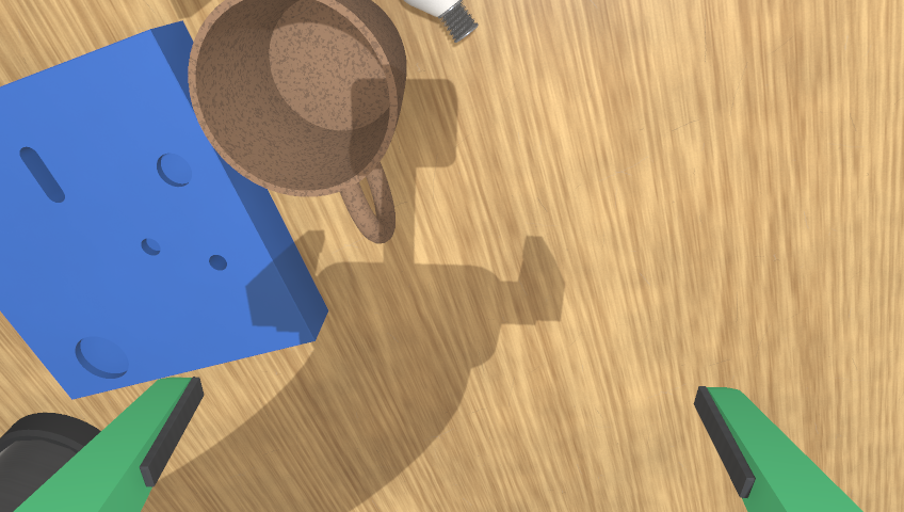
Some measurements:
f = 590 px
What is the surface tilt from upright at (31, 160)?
approximately 0°

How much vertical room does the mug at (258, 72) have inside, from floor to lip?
approximately 7.0 cm

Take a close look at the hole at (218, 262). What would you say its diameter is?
approximately 1.0 cm

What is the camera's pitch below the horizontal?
approximately 61°

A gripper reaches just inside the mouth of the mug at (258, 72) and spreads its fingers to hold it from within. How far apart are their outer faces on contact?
approximately 7.7 cm

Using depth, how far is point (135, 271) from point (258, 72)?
approximately 13.4 cm

